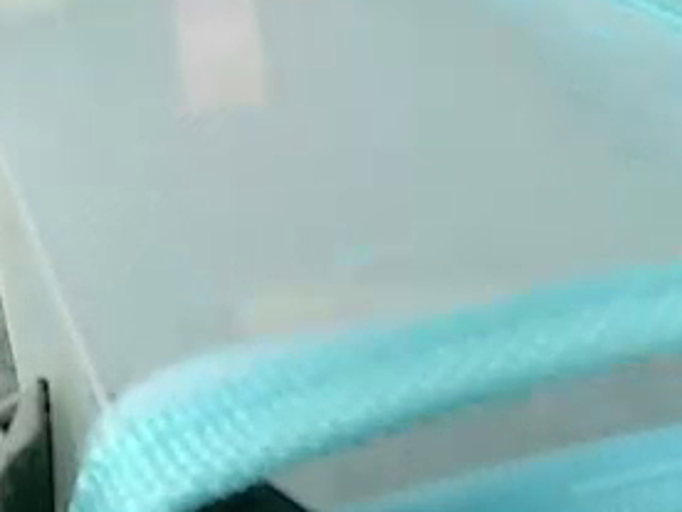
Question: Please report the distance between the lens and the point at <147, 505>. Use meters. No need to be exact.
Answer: 0.10 meters.

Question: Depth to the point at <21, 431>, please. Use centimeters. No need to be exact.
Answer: Depth: 12 centimeters.

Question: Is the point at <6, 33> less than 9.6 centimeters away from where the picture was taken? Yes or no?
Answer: No.

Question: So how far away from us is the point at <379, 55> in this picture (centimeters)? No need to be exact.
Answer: Approximately 22 centimeters.

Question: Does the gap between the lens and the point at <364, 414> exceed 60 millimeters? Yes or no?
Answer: Yes.

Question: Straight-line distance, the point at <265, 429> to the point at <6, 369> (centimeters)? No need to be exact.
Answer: Estimated: 10 centimeters.

